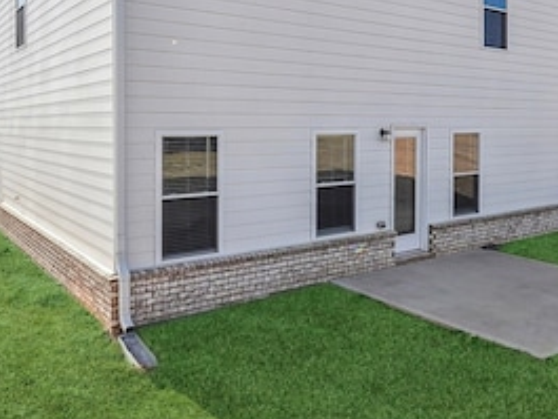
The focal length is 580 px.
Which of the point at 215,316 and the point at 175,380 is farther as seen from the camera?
the point at 215,316

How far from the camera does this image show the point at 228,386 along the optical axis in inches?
226

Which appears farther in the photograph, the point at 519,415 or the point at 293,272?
the point at 293,272

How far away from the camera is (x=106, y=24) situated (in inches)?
264

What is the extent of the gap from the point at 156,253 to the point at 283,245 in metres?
1.97

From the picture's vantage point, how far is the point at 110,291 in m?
6.84

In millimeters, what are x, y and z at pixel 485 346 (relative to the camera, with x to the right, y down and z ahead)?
(2224, 1434, 6666)

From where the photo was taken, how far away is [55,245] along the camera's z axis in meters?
8.77

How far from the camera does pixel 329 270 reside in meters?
8.92

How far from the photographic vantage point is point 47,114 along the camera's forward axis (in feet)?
30.6

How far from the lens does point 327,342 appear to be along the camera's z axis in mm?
6754

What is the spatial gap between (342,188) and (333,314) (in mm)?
2253

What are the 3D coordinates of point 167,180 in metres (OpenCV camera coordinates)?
(-1.42, -0.40, 7.26)

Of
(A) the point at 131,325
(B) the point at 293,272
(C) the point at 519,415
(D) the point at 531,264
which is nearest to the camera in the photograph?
(C) the point at 519,415

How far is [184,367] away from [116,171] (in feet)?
7.53

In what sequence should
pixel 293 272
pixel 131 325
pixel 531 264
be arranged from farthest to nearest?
pixel 531 264
pixel 293 272
pixel 131 325

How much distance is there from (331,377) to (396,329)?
1.51 m

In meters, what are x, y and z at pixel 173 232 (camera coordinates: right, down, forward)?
(-1.35, 0.26, 7.41)

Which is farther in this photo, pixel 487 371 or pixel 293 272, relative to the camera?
pixel 293 272

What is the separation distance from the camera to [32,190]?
10.4 meters

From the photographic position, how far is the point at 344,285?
8791 millimetres

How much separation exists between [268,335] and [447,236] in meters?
5.10

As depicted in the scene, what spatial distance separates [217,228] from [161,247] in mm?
837
